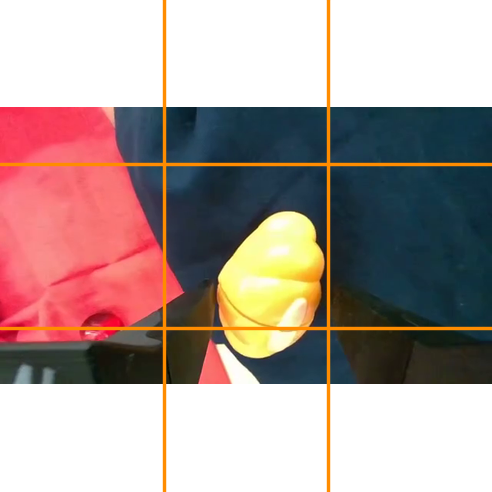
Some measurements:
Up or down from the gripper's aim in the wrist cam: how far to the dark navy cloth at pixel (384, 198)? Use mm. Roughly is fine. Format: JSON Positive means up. {"up_mm": 36}
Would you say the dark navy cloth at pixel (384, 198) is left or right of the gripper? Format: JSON {"answer": "right"}
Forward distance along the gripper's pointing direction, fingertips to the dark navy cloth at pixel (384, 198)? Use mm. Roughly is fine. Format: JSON {"answer_mm": 15}
